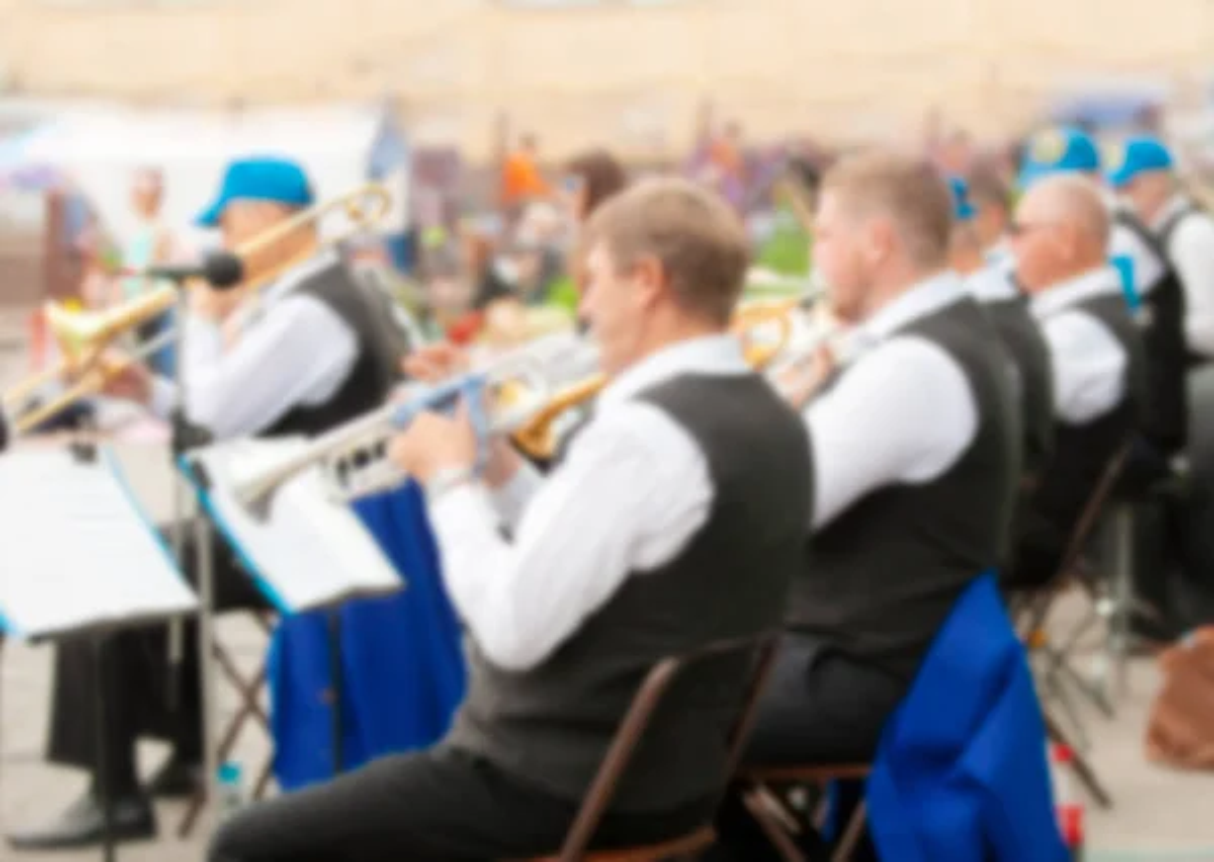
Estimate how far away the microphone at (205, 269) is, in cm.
804.0
